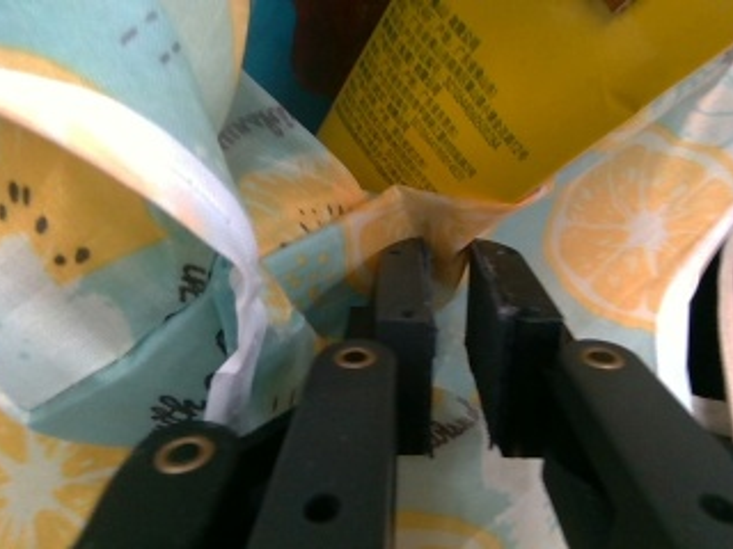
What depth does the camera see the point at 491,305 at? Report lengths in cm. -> It's about 8.0 centimeters away.
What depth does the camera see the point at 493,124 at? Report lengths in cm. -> It's about 7.9 centimeters away.
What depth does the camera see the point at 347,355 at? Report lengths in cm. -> It's about 7.1 centimeters away.
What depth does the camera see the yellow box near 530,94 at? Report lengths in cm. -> It's about 7.3 centimeters away.
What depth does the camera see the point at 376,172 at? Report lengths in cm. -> It's about 9.3 centimeters away.
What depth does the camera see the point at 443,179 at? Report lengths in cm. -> It's about 9.2 centimeters away.
